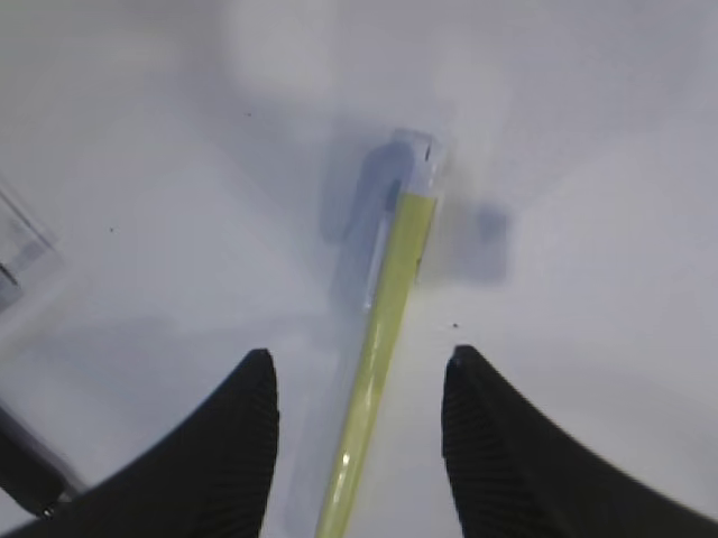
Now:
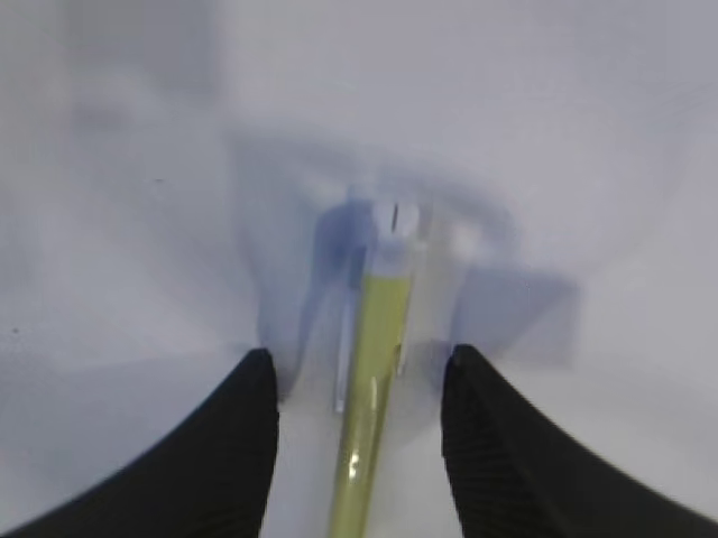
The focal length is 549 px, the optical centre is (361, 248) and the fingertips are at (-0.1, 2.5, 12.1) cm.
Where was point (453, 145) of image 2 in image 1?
[478, 98]
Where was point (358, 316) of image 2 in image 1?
[391, 229]
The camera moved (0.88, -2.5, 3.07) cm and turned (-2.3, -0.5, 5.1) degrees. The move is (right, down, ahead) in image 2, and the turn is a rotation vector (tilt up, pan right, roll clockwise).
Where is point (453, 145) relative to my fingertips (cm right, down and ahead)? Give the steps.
In image 1: (478, 98)
Lens distortion: small
Without the rotation = (478, 98) rotated by (2.3, 0.5, -5.1) degrees = (469, 64)
Shift in y = 64 - 145 = -81 px
Pixels from centre = 64 - 248 = -184 px
Depth = (focal length * move down - pixels from centre * move ahead) / shift = (549 * (-2.5) - (-184) * 3.07) / (-81) = (-1372.5 - (-564.88)) / (-81) = -807.62 / (-81) = 10.0 cm
Right of the camera = (x - centre x) * depth / focal length = (453 - 361) * 10.0 / 549 = 1.7 cm
Down from the camera = (y - centre y) * depth / focal length = (145 - 248) * 10.0 / 549 = -1.9 cm
From the fingertips = (right, down, depth) - fingertips = (1.7, -1.9, 10.0) - (-0.1, 2.5, 12.1) = (1.8, -4.4, -2.1) cm
Between the fingers? no
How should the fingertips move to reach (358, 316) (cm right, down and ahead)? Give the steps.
In image 1: (391, 229)
Lens distortion: small
Without the rotation = (391, 229) rotated by (2.3, 0.5, -5.1) degrees = (393, 204)
Shift in y = 204 - 316 = -112 px
Pixels from centre = 204 - 248 = -44 px
Depth = (focal length * move down - pixels from centre * move ahead) / shift = (549 * (-2.5) - (-44) * 3.07) / (-112) = (-1372.5 - (-135.08)) / (-112) = -1237.42 / (-112) = 11.0 cm
Right of the camera = (x - centre x) * depth / focal length = (358 - 361) * 11.0 / 549 = -0.1 cm
Down from the camera = (y - centre y) * depth / focal length = (316 - 248) * 11.0 / 549 = 1.4 cm
From the fingertips = (right, down, depth) - fingertips = (-0.1, 1.4, 11.0) - (-0.1, 2.5, 12.1) = (0.0, -1.1, -1.1) cm
Between the fingers? maybe
